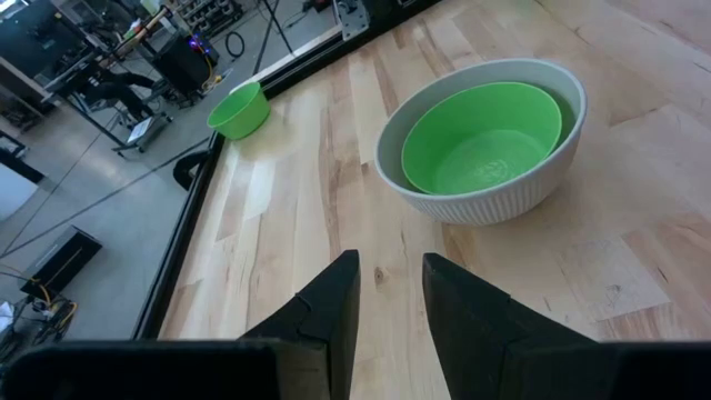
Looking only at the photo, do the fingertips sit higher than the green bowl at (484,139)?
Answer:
no
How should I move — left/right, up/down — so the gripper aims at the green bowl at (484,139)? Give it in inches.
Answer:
4.0 right, then 0.0 up
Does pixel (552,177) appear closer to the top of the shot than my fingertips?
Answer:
yes
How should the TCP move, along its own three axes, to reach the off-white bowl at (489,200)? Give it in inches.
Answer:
3.0 right, then 0.9 down, then 5.0 forward
